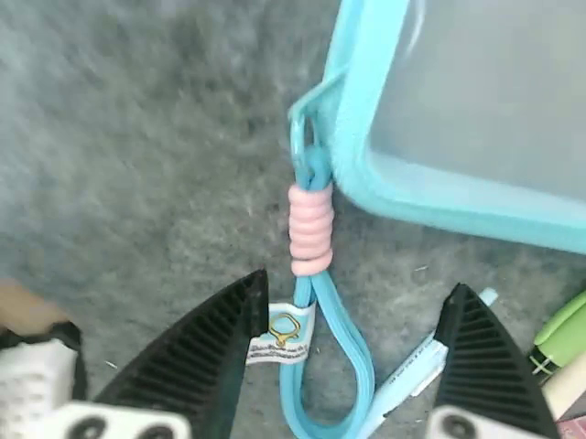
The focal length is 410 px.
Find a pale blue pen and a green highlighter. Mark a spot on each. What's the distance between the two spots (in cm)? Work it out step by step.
Pale blue pen: pixel (412, 365), depth ≈ 17.8 cm
Green highlighter: pixel (562, 334), depth ≈ 16.6 cm
Gap across the image ≈ 5.9 cm
Depth gap = 17.8 − 16.6 = 1.2 cm
Distance = √(gap across the image² + depth gap²) = √(5.9² + 1.2²) = 6.0 cm
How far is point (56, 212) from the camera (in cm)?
15.7
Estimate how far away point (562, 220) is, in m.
0.139
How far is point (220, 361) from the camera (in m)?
0.097
